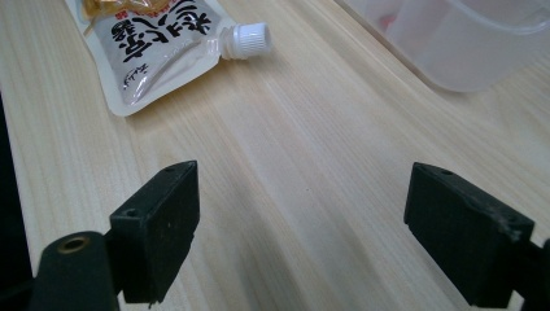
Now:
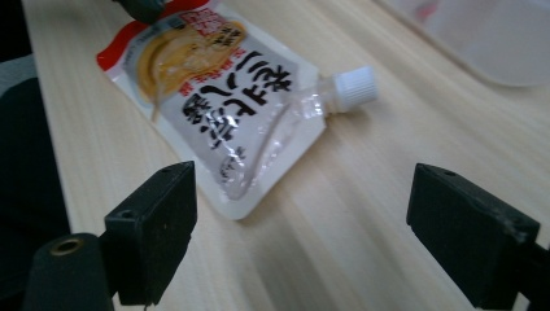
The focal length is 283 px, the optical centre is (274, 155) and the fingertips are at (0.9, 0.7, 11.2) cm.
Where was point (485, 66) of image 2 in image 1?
[433, 72]
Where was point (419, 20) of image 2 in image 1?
[382, 28]
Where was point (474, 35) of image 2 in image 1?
[425, 44]
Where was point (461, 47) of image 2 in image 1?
[415, 54]
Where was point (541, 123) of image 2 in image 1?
[474, 124]
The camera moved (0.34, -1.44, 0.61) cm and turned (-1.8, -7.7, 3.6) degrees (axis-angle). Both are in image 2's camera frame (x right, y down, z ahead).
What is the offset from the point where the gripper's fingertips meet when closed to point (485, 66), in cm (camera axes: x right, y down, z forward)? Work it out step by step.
Match in image 1: (433, 72)
Lens distortion: small
Without the rotation = (433, 72) rotated by (1.8, 7.7, -3.6) degrees = (483, 42)
Shift in y = 42 - 66 = -24 px
Pixels from centre = 42 - 155 = -113 px
Depth = (focal length * move down - pixels from centre * move ahead) / shift = (283 * (-1.44) - (-113) * 0.61) / (-24) = (-407.52 - (-68.93)) / (-24) = -338.59 / (-24) = 14.1 cm
Right of the camera = (x - centre x) * depth / focal length = (485 - 274) * 14.1 / 283 = 10.5 cm
Down from the camera = (y - centre y) * depth / focal length = (66 - 155) * 14.1 / 283 = -4.4 cm
From the fingertips = (right, down, depth) - fingertips = (10.5, -4.4, 14.1) - (0.9, 0.7, 11.2) = (9.6, -5.1, 2.9) cm
Between the fingers? no
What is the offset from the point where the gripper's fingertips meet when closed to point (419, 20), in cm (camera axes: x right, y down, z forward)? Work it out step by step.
Match in image 1: (382, 28)
Lens distortion: small
Without the rotation = (382, 28) rotated by (1.8, 7.7, -3.6) degrees = (421, 0)
Shift in y = 0 - 20 = -20 px
Pixels from centre = 0 - 155 = -155 px
Depth = (focal length * move down - pixels from centre * move ahead) / shift = (283 * (-1.44) - (-155) * 0.61) / (-20) = (-407.52 - (-94.55)) / (-20) = -312.97 / (-20) = 15.6 cm
Right of the camera = (x - centre x) * depth / focal length = (419 - 274) * 15.6 / 283 = 8.0 cm
Down from the camera = (y - centre y) * depth / focal length = (20 - 155) * 15.6 / 283 = -7.4 cm
From the fingertips = (right, down, depth) - fingertips = (8.0, -7.4, 15.6) - (0.9, 0.7, 11.2) = (7.1, -8.1, 4.4) cm
Between the fingers? no
